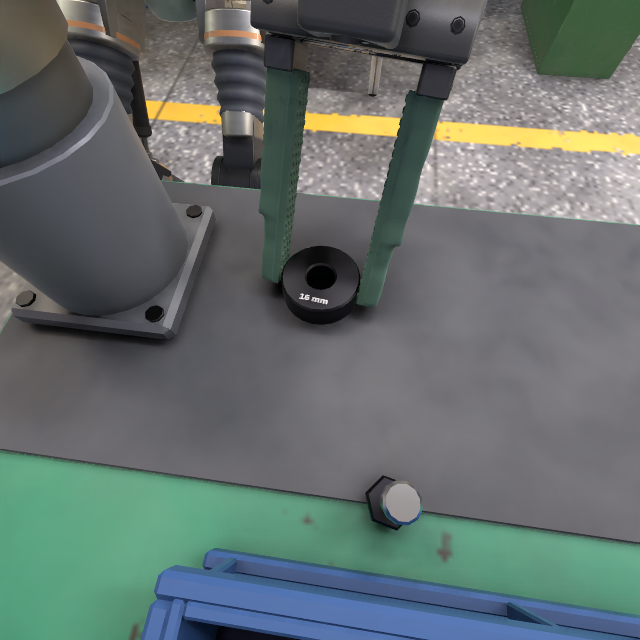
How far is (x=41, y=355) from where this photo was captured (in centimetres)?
19.3

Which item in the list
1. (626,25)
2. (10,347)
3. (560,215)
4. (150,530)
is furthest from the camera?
(626,25)

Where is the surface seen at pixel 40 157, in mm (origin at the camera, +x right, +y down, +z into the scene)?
(-93, -54, 119)

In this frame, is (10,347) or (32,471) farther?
(10,347)

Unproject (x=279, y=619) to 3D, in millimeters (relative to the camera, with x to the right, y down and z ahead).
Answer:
(-11, 82, 97)

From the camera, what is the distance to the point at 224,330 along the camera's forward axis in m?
0.20

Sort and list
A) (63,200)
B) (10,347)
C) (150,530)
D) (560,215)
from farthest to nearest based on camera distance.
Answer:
(560,215) > (10,347) > (150,530) > (63,200)

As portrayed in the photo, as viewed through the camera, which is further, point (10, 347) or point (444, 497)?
point (10, 347)

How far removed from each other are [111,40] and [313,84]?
110.9 cm

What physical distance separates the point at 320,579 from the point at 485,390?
0.379 feet

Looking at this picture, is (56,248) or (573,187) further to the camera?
(573,187)

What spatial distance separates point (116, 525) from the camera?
159mm

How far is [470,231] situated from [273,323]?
14.0 centimetres

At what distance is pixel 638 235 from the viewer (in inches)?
8.99

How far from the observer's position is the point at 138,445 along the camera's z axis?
17.2cm

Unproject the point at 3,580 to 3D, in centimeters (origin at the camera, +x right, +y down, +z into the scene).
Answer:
(-13.3, 11.0, 15.0)

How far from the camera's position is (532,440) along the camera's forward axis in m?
0.17

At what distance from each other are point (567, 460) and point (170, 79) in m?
1.93

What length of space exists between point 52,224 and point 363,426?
0.15 m

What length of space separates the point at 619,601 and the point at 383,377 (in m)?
0.13

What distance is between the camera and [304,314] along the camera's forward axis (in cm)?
19.4

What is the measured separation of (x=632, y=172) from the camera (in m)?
1.27

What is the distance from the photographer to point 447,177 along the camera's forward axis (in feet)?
4.15
